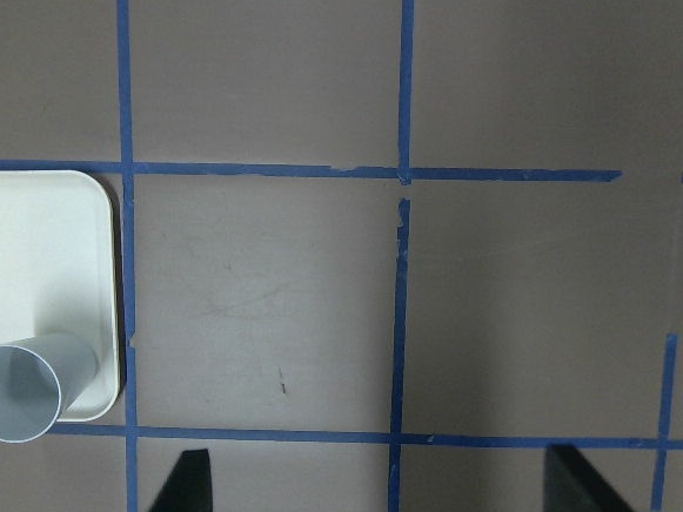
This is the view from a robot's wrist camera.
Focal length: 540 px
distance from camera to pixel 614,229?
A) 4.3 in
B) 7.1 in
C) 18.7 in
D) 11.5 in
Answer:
C) 18.7 in
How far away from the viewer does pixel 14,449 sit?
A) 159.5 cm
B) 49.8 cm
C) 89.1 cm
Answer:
B) 49.8 cm
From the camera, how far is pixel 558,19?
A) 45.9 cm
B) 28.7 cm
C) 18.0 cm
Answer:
A) 45.9 cm
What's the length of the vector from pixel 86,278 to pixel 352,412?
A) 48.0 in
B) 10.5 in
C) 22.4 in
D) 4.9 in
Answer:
B) 10.5 in
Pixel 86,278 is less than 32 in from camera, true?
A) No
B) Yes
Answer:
B) Yes
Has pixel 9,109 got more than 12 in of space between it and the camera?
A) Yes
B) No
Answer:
A) Yes
